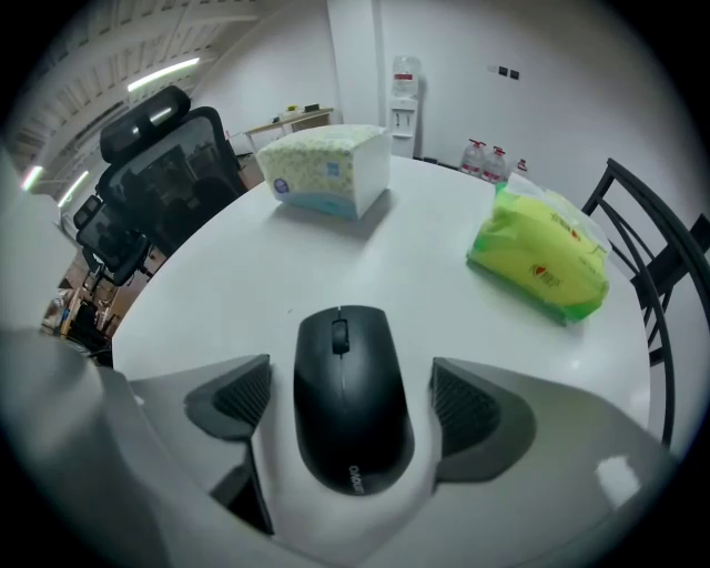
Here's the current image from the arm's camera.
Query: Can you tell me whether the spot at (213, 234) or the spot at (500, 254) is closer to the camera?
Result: The spot at (500, 254)
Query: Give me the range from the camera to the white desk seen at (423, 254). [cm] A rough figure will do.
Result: Approximately 15 centimetres
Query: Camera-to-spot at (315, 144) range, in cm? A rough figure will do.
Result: Approximately 13 centimetres
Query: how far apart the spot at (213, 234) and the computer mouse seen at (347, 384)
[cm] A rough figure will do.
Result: Approximately 27 centimetres
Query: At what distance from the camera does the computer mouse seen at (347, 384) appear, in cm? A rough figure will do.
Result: Approximately 8 centimetres
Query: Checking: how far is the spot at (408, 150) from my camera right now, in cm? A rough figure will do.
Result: Approximately 156 centimetres
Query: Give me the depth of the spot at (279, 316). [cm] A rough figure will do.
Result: Approximately 13 centimetres
